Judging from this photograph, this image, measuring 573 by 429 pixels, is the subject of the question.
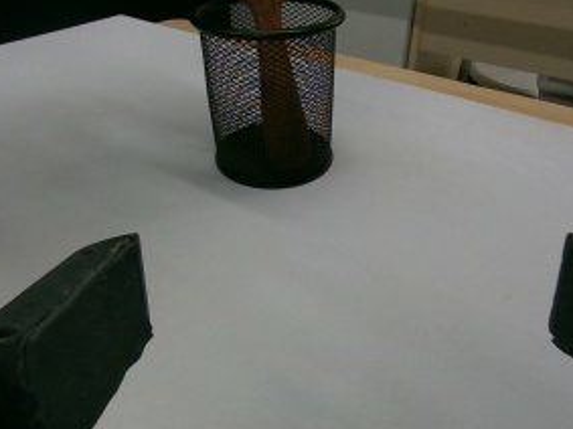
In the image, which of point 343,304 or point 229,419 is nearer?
point 229,419

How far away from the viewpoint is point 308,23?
0.283m

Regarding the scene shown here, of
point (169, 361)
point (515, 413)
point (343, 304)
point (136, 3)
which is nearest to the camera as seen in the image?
point (515, 413)

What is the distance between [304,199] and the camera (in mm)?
278

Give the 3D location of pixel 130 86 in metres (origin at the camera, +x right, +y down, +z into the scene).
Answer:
(-0.148, -0.122, 0.428)

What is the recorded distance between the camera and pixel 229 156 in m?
0.290

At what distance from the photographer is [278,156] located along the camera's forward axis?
27.8 centimetres

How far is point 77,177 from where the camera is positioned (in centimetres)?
30.3

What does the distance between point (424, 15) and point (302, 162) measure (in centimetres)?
132.4

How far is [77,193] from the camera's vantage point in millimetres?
287

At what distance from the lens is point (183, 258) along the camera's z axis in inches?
9.35

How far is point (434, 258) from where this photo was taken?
0.233 meters

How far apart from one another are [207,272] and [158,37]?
42.5 centimetres

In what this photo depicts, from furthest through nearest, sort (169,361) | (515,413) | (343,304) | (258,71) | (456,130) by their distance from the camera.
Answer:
(456,130), (258,71), (343,304), (169,361), (515,413)

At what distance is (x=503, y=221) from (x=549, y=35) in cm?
124.1

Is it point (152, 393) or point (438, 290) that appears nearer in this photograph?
point (152, 393)

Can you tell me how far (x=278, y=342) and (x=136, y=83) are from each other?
0.334 m

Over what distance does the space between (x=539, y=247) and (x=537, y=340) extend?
0.224 ft

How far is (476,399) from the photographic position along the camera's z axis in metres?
0.169

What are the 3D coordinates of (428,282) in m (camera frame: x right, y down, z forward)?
(0.072, 0.034, 0.219)

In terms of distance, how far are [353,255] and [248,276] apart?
5.7cm

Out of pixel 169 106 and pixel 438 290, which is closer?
pixel 438 290

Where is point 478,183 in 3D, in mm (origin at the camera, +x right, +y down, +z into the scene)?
(129, -21, 290)
